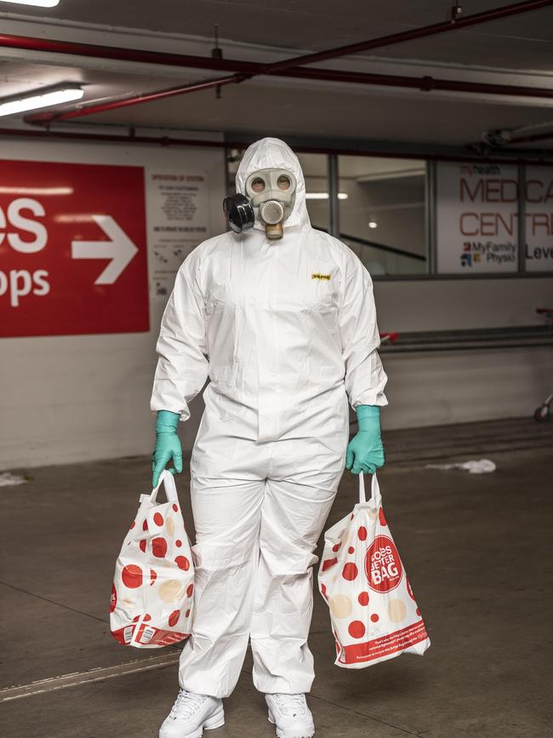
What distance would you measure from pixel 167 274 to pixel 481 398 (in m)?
2.98

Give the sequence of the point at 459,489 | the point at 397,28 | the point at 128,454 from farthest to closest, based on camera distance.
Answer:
the point at 128,454 > the point at 459,489 > the point at 397,28

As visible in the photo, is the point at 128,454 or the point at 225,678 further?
the point at 128,454

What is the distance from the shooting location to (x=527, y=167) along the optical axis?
8.52 m

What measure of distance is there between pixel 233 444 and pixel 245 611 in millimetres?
436

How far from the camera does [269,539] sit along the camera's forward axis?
2525mm

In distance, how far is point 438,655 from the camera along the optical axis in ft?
10.0

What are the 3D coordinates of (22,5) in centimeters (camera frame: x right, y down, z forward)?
(-105, -150, 405)

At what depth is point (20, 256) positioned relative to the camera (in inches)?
248

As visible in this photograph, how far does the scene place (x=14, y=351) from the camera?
20.8ft

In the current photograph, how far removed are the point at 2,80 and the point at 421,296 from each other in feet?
13.0

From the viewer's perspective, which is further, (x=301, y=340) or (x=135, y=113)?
(x=135, y=113)

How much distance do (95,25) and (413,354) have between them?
13.6 feet

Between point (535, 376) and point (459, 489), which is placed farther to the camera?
point (535, 376)

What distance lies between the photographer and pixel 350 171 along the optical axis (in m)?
7.60

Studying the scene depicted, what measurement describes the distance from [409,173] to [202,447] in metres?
5.82

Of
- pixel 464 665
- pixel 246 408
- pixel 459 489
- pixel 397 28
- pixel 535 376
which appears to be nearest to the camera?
pixel 246 408

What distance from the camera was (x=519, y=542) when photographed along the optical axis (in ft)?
14.5

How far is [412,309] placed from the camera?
7.92 meters

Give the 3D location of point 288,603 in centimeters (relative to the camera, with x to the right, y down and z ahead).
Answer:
(3, 60, 252)

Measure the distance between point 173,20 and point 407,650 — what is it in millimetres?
3022

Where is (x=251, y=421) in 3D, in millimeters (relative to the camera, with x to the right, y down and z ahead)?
(-63, 132, 2461)

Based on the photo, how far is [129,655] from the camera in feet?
10.2
